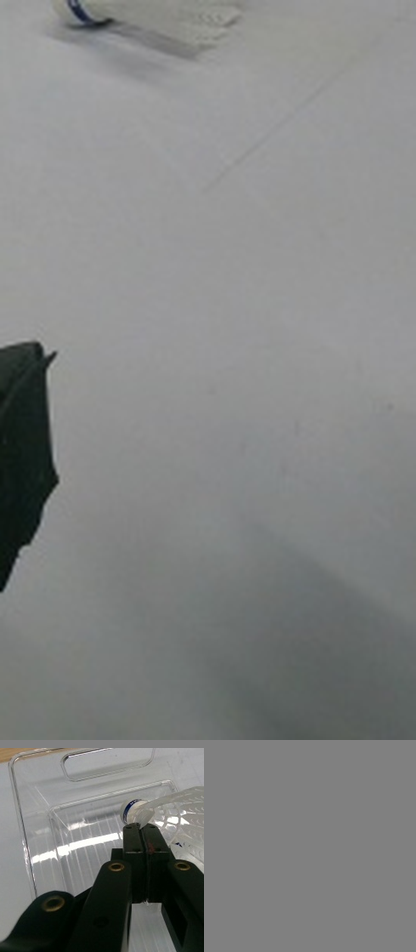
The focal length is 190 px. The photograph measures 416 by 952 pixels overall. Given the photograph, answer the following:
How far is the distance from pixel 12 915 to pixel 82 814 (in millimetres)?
124

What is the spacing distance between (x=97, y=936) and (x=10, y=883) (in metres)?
0.177

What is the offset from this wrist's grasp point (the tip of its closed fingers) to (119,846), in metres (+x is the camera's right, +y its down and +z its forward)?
(-0.001, 0.001, 0.095)

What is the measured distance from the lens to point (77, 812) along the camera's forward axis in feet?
0.712

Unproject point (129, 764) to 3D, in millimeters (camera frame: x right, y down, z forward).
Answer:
(35, -109, 231)

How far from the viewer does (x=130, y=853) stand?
86 mm

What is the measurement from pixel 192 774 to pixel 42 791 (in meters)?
0.186

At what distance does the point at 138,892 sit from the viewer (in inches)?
3.50

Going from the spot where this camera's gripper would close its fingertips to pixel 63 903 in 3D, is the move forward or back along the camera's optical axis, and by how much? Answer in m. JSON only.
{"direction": "back", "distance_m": 0.042}

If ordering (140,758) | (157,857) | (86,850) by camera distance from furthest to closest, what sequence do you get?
(140,758) → (86,850) → (157,857)

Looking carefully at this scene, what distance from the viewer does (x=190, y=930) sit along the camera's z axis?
57mm

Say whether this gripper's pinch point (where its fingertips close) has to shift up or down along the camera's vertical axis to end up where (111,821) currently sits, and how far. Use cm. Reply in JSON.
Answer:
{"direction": "up", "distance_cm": 2.8}

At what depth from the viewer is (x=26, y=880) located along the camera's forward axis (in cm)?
20.1

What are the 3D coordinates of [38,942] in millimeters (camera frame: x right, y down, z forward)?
(-16, 24, 50)

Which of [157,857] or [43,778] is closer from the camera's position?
[157,857]

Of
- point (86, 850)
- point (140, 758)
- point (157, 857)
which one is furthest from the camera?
point (140, 758)

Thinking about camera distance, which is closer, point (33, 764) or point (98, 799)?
point (98, 799)

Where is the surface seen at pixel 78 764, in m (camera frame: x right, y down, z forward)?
(-0.028, -0.107, 0.236)

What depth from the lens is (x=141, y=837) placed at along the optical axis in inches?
4.06

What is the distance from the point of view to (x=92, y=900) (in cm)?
6.2

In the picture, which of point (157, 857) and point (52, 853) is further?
point (52, 853)

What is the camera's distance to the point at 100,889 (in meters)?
0.067

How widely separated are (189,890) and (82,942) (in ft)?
0.127

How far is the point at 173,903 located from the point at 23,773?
0.772 ft

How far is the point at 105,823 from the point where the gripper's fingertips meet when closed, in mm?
109

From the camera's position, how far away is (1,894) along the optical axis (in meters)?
0.199

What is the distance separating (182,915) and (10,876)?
185 mm
